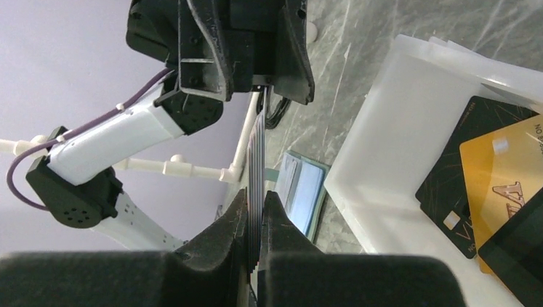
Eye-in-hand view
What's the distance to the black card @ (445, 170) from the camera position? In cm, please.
22.6 centimetres
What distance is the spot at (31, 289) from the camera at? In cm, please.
3.1 centimetres
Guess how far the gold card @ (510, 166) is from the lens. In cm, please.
18.4 centimetres
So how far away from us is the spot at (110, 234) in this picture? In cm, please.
50.0 centimetres
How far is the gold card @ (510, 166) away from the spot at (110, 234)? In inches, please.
20.6 inches
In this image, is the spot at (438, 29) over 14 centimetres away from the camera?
yes
